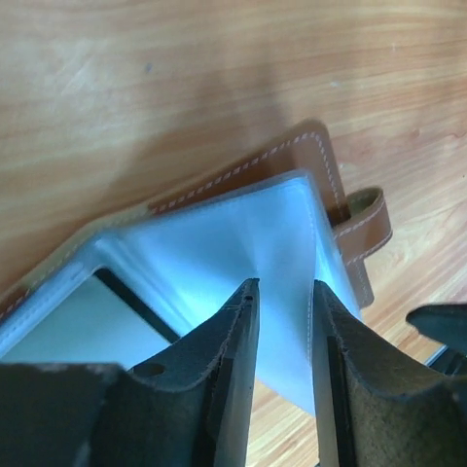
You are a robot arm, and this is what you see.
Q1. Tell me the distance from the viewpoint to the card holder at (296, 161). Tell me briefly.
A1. The card holder at (296, 161) appears at a camera distance of 7 inches.

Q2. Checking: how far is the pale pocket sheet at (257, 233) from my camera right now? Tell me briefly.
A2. The pale pocket sheet at (257, 233) is at a depth of 6 inches.

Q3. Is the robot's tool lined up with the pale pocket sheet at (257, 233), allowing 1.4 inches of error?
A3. Yes.

